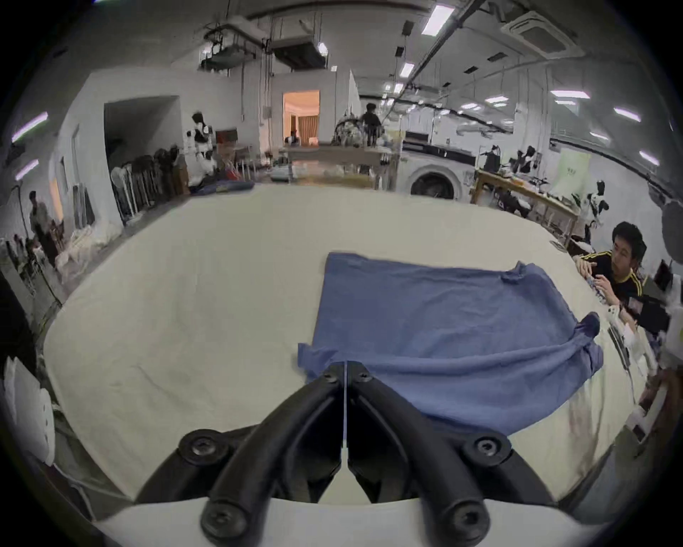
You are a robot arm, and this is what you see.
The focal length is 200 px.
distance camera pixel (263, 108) Somewhere near 424.7cm.
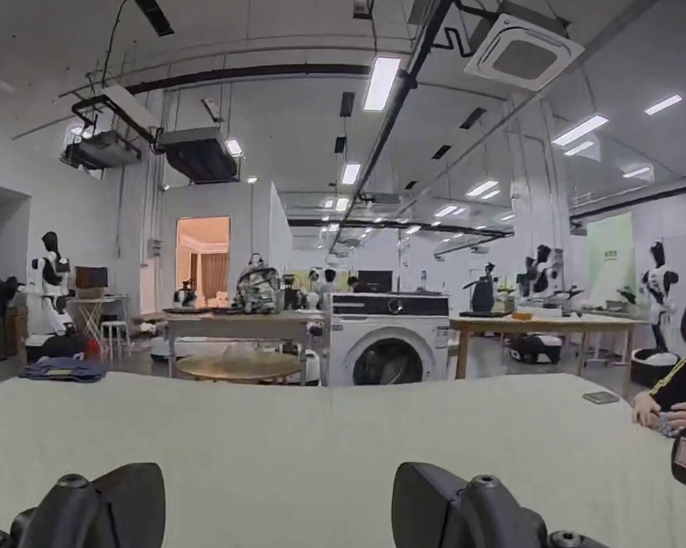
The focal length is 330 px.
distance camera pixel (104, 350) Somewhere near 351.0cm.
